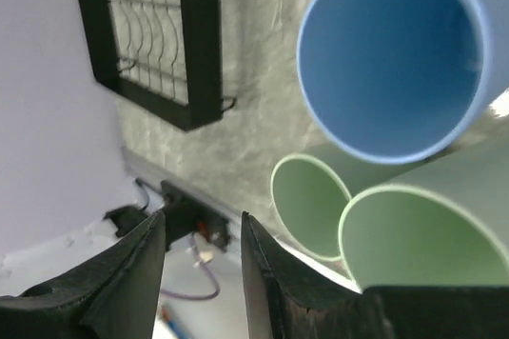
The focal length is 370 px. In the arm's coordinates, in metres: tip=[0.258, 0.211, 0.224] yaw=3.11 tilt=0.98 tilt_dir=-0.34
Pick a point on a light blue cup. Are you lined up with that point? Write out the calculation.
Light blue cup: at (404, 44)
Where the gripper would land if lowered vertically: (469, 97)
Gap right in the picture: about -0.025 m
Gap up in the picture: about 0.037 m
Picture right, in the arm's axes = (cos(yaw), sin(yaw)) = (cos(3.11), sin(3.11)) = (-1.000, 0.032)
Picture up, in the arm's axes = (-sin(yaw), cos(yaw)) = (-0.032, -1.000)
Move = gap right * picture right + gap up * picture up = -0.025 * (-1.000, 0.032) + 0.037 * (-0.032, -1.000) = (0.024, -0.038) m
Target = tip + move = (0.258, 0.211) + (0.024, -0.038) = (0.282, 0.173) m
Distance to move = sqrt(0.024^2 + (-0.038)^2) = 0.045 m
Lined up (within 0.02 m)? 0.045 >= 0.02, so no
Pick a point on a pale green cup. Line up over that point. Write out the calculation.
Pale green cup: at (314, 182)
Where the gripper would land if lowered vertically: (469, 97)
Gap right in the picture: about -0.055 m
Gap up in the picture: about -0.071 m
Picture right, in the arm's axes = (cos(yaw), sin(yaw)) = (cos(3.11), sin(3.11)) = (-1.000, 0.032)
Picture up, in the arm's axes = (-sin(yaw), cos(yaw)) = (-0.032, -1.000)
Move = gap right * picture right + gap up * picture up = -0.055 * (-1.000, 0.032) + (-0.071) * (-0.032, -1.000) = (0.057, 0.069) m
Target = tip + move = (0.258, 0.211) + (0.057, 0.069) = (0.315, 0.280) m
Distance to move = sqrt(0.057^2 + 0.069^2) = 0.089 m
Lined up already (within 0.02 m)? 0.089 >= 0.02, so no
